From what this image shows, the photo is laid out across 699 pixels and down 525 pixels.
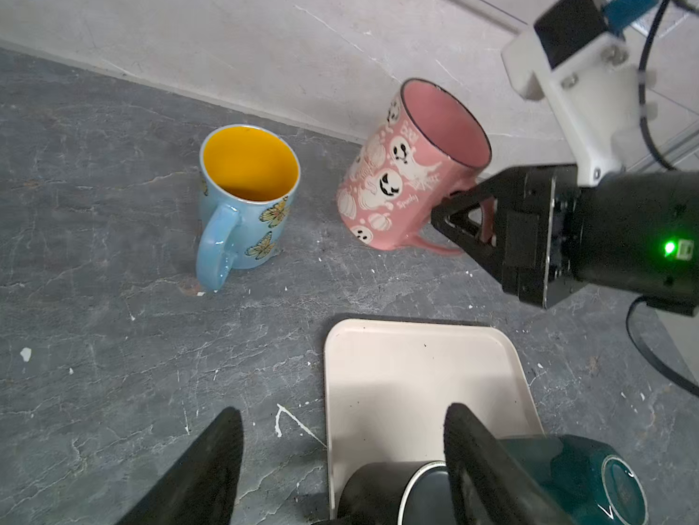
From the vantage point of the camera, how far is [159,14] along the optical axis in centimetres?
37.0

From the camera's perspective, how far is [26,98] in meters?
0.34

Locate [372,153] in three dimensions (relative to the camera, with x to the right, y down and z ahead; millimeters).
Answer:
(18, -81, 248)

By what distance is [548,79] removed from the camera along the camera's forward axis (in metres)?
0.17

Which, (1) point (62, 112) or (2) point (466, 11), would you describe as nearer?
(1) point (62, 112)

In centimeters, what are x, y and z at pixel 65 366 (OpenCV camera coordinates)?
(-22.6, 7.7, 25.2)

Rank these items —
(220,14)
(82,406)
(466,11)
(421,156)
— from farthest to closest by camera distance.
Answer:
(466,11)
(220,14)
(82,406)
(421,156)

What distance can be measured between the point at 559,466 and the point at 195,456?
1.073 ft

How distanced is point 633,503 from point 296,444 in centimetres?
27.5

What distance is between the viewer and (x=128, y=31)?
1.252 ft

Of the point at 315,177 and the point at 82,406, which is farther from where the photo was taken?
the point at 315,177

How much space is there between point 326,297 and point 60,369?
0.24 metres

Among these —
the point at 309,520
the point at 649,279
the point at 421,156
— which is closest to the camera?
the point at 649,279

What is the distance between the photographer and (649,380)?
53.6cm

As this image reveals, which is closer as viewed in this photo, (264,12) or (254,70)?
(264,12)

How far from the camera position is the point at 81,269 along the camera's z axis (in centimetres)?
28.5

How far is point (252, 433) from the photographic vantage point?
282mm

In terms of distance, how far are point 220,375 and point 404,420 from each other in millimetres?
190

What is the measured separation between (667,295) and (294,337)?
282 mm

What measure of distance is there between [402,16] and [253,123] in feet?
0.79

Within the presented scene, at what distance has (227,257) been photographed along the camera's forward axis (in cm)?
30.7

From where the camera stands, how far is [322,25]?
1.318 feet

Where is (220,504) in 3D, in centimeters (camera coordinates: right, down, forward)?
(-3.2, 5.5, 7.9)
